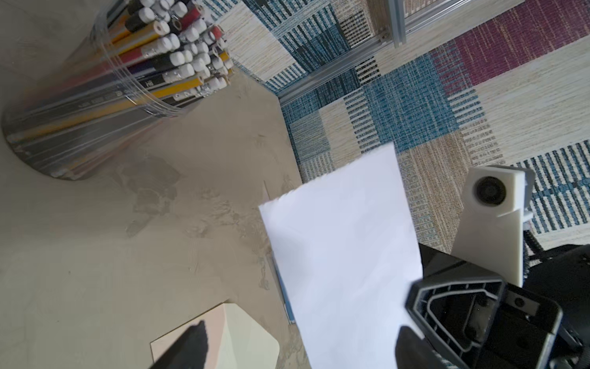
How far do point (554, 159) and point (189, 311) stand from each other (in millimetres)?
788

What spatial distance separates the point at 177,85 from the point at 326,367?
18.5 cm

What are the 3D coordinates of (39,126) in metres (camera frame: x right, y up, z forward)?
(-0.201, 0.042, 0.213)

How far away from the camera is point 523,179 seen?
0.598ft

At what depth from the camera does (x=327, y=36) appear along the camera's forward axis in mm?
705

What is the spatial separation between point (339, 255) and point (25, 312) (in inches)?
9.69

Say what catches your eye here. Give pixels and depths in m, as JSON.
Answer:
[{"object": "peach envelope", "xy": [242, 362], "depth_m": 0.373}]

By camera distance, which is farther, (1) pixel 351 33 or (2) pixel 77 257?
(1) pixel 351 33

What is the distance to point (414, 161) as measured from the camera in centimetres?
72.0

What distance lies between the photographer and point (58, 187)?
0.817ft

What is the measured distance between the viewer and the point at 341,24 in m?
0.681

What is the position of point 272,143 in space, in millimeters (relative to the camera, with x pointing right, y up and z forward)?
(-58, 100, 692)

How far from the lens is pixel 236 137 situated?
1.796 ft

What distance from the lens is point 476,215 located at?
20.5 centimetres

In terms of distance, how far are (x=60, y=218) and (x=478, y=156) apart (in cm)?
79.1

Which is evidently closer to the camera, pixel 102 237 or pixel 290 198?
pixel 290 198

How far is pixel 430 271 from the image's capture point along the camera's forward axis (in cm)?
17.6

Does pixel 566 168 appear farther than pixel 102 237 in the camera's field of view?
Yes
